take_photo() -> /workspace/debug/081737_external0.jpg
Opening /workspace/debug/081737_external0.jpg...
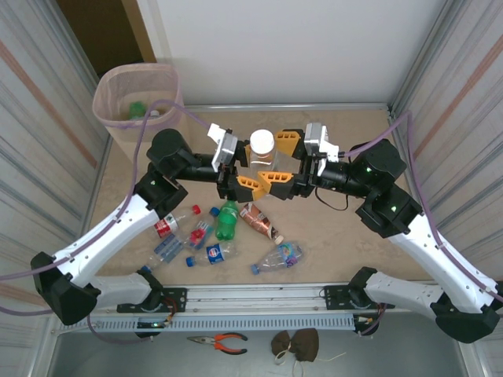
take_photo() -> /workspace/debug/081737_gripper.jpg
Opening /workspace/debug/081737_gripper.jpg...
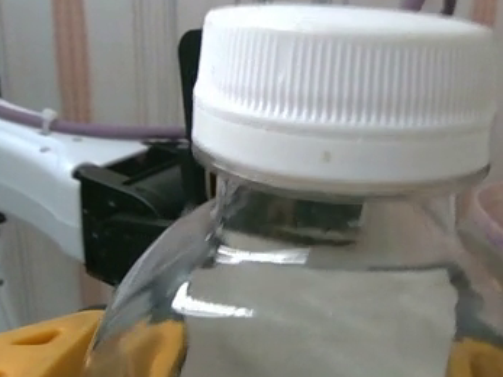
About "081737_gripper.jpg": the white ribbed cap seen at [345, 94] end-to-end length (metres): 0.048
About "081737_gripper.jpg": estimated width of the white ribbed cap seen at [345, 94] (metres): 0.028
